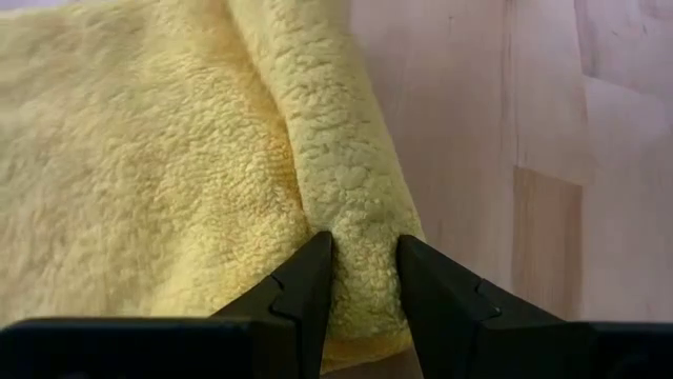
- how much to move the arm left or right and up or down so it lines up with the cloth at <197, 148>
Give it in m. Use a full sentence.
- To face the cloth at <197, 148> head-on, the hand should translate 0.059 meters left and 0.030 meters up.
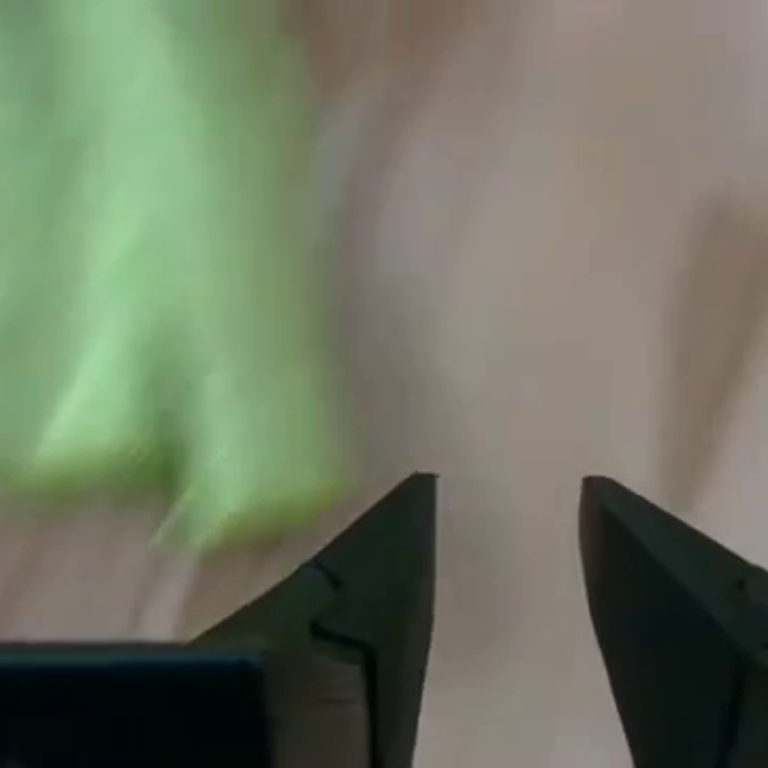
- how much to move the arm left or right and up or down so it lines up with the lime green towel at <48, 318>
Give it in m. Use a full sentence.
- To face the lime green towel at <48, 318> head-on, the hand should translate 0.092 meters left and 0.022 meters up.
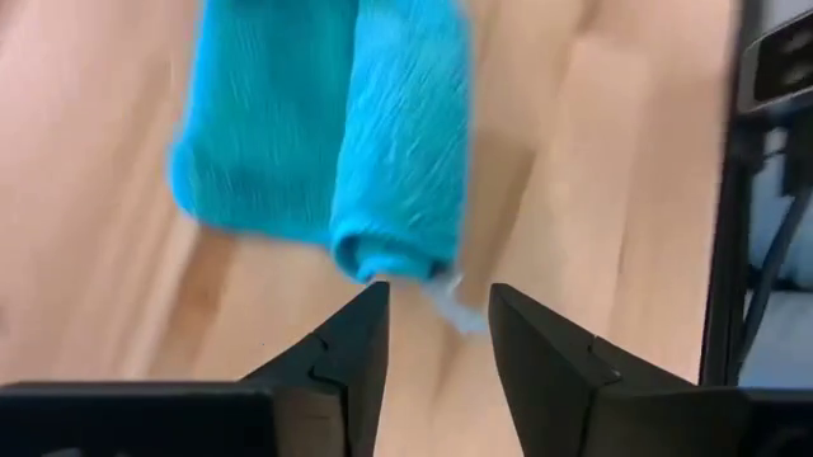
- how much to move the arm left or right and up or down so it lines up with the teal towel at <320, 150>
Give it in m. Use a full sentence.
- To face the teal towel at <320, 150> head-on, the hand should translate 0.043 meters left and 0.032 meters up.
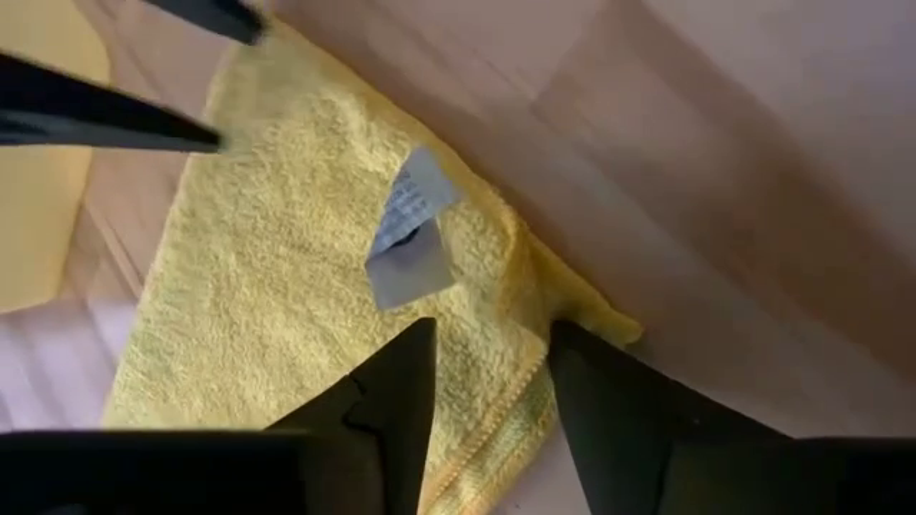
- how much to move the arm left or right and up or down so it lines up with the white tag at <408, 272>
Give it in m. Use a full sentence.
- To face the white tag at <408, 272> head-on, the hand should translate 0.024 meters left and 0.011 meters up.
